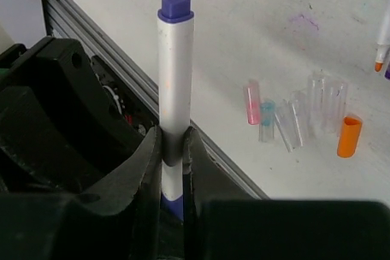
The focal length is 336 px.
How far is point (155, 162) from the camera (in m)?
0.111
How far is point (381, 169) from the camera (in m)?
0.245
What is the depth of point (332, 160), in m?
0.277
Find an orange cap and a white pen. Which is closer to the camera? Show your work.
Orange cap: at (349, 136), depth ≈ 24.8 cm
White pen: at (174, 80), depth ≈ 12.3 cm
Depths: 12.3 < 24.8
Closer to the camera: white pen
